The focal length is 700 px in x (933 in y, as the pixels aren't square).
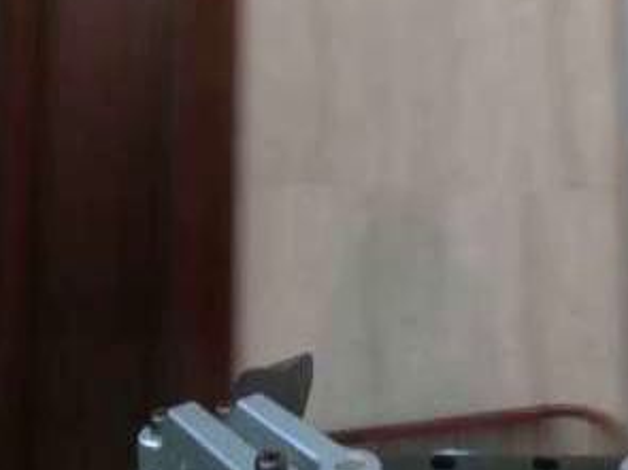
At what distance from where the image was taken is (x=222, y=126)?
723 millimetres

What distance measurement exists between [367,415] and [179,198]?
26.0 centimetres

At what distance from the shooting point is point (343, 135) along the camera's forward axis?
0.77 metres

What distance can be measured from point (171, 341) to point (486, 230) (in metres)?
0.36

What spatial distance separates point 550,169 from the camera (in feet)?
2.74

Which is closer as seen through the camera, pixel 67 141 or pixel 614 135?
pixel 67 141

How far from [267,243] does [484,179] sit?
26.3 cm

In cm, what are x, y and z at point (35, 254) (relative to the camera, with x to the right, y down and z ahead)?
(-28.2, 1.2, 79.2)

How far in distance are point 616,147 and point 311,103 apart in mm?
411

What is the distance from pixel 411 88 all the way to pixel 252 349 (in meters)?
0.28

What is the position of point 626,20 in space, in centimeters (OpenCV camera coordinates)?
(41.8, -21.4, 85.5)

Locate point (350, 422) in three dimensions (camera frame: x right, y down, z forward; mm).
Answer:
(43, 148, 756)

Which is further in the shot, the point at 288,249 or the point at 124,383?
the point at 124,383

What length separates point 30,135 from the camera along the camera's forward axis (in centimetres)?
79.4

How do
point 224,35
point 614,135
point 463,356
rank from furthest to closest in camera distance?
1. point 614,135
2. point 463,356
3. point 224,35

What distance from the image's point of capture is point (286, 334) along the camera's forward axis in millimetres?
747

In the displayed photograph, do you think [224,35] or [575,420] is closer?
[224,35]

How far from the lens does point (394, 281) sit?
0.78m

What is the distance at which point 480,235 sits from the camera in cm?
80.6

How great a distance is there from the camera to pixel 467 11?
2.672 feet

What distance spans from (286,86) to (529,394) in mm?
392

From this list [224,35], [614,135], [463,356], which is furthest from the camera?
[614,135]

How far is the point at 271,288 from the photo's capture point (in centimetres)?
74.6
